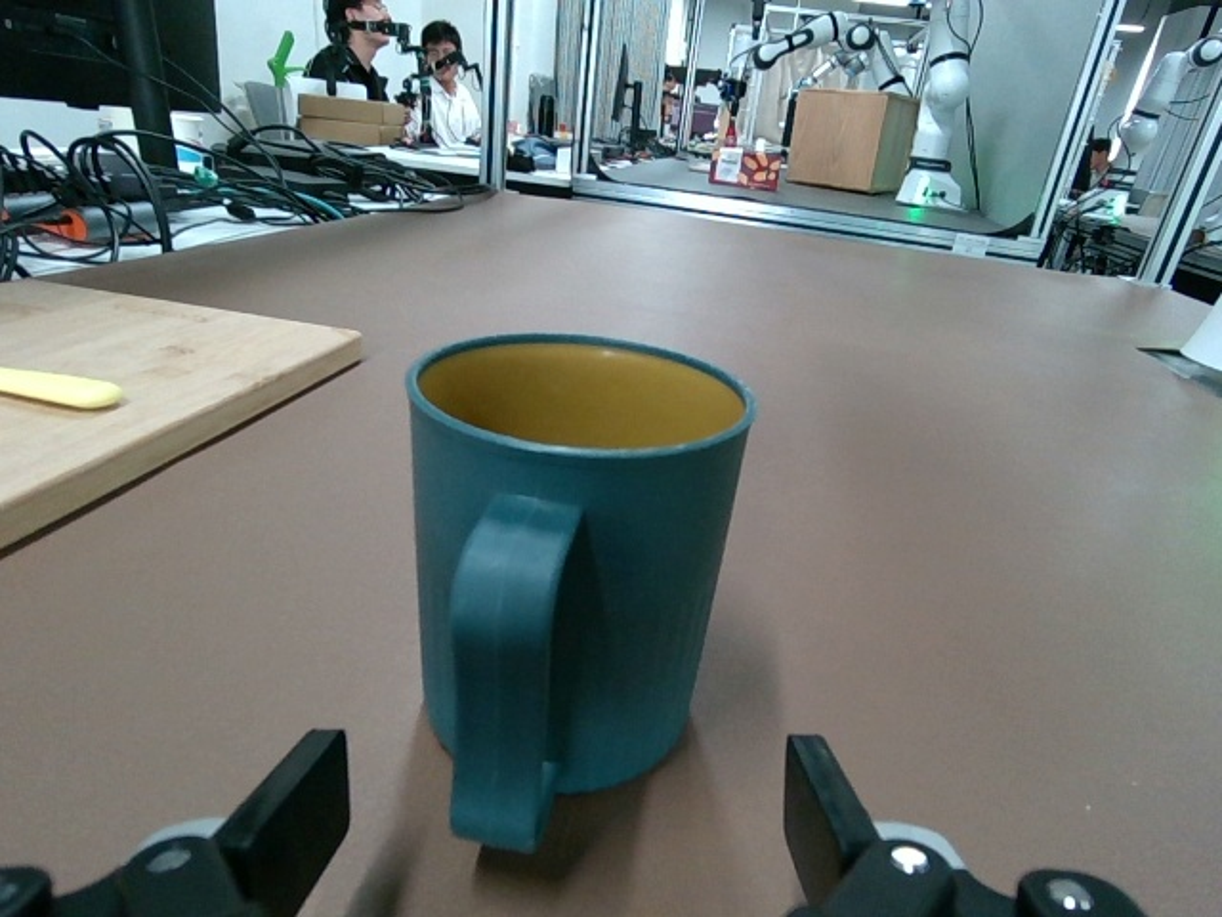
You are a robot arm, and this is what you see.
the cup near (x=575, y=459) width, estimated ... 7 centimetres
